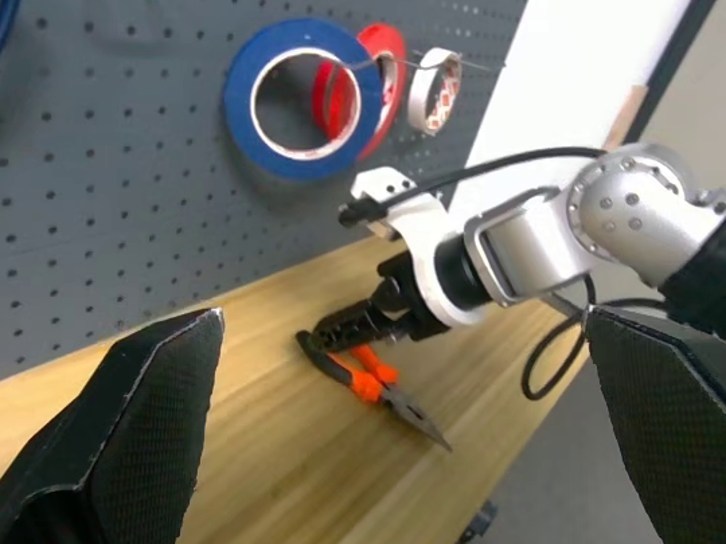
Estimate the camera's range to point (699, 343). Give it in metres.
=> It's about 0.077m away.
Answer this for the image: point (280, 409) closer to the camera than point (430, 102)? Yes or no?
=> yes
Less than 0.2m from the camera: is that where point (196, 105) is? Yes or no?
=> no
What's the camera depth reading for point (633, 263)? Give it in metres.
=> The camera is 0.276m from point (633, 263).
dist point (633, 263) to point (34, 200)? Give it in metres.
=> roughly 0.350m
